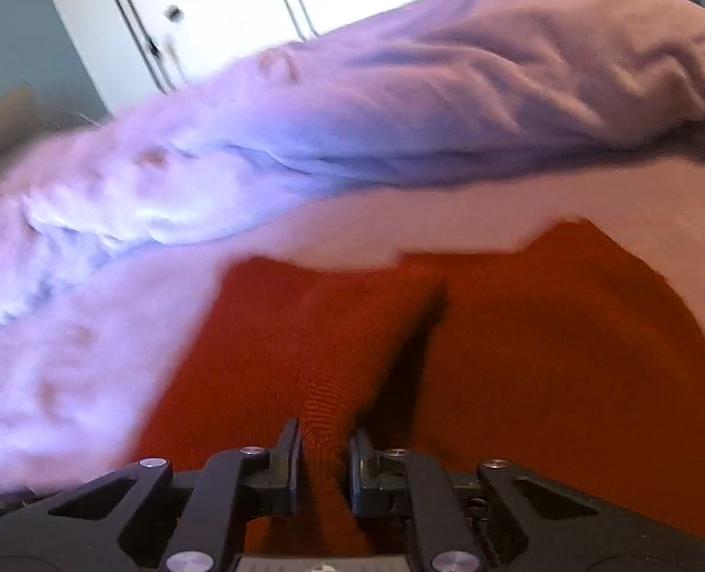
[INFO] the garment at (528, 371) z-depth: 0.17 m
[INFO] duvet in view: YES
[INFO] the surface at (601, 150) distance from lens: 0.38 m
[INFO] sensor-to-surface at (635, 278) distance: 0.19 m
